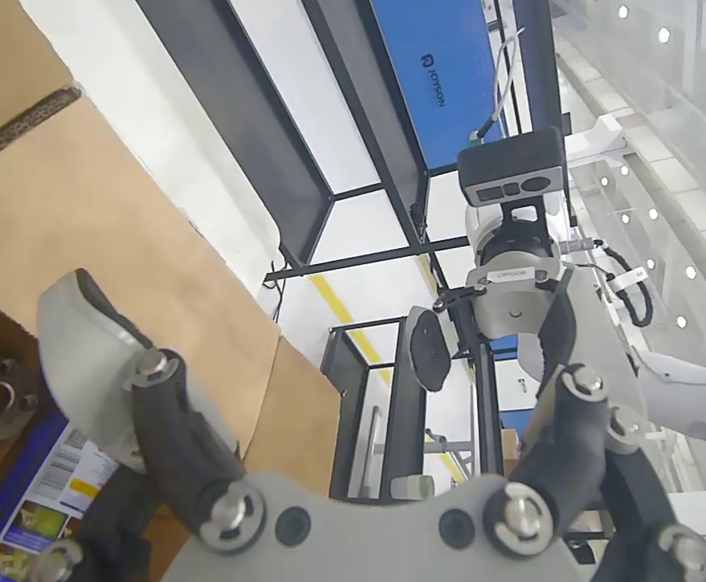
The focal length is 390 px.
Along the viewing direction, how far away is the can at (6,532) (m)?
Answer:
approximately 0.23 meters
Find the depth of the spot at (407,285). (Unit: m)
Answer:
approximately 3.17 meters
From the camera, how far is the spot at (297,177) (m)?
Answer:
approximately 1.14 meters
Please compare the spot at (451,276) and the spot at (377,471) and say which is nearer to the camera.
Answer:
the spot at (377,471)
